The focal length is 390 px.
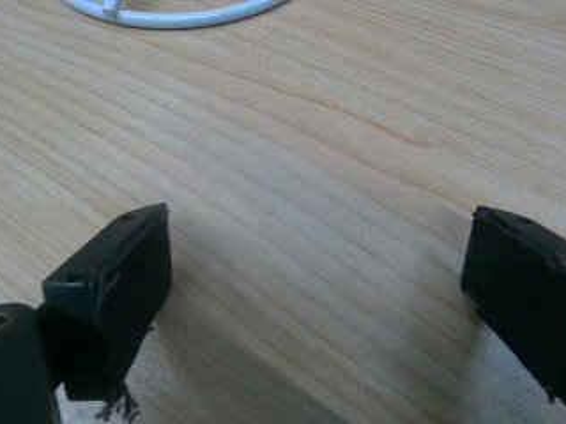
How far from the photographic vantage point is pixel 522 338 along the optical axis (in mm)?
76

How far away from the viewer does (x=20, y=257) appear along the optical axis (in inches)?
4.93

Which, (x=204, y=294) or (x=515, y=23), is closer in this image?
(x=204, y=294)

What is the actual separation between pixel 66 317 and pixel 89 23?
16.7 centimetres

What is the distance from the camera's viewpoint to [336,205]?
0.421 ft

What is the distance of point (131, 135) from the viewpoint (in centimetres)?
14.3

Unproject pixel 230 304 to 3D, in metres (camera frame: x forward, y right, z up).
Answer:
(0.120, -0.016, -0.029)

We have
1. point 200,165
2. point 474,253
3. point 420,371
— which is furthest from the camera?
point 200,165

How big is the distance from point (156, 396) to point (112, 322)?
35 mm

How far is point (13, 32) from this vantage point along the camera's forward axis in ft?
0.575

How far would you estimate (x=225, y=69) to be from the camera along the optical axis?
0.158m

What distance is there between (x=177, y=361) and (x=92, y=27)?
0.524ft

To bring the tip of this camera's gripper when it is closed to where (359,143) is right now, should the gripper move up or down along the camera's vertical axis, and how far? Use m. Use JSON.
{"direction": "up", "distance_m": 0.031}

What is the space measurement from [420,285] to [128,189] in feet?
0.336

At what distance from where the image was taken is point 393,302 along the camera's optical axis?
11.9 cm

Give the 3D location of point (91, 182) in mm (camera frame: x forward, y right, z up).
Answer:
(136, -69, 10)

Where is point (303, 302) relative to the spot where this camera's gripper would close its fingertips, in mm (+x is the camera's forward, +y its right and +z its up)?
(8, -1, -22)

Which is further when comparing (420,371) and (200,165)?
(200,165)

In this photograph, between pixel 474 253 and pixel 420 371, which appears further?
pixel 420 371

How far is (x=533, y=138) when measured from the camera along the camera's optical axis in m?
0.136

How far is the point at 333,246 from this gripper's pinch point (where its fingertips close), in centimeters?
1.7

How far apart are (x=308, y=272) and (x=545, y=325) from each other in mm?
67

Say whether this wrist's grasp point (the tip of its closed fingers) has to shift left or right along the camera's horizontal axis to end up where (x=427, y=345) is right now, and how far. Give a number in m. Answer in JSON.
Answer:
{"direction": "right", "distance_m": 0.035}

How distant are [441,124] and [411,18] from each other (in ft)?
0.192

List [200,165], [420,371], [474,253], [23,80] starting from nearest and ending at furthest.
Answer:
[474,253] < [420,371] < [200,165] < [23,80]

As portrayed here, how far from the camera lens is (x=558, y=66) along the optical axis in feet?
0.498

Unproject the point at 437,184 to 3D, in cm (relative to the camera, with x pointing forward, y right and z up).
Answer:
(13.0, 5.2, 0.9)
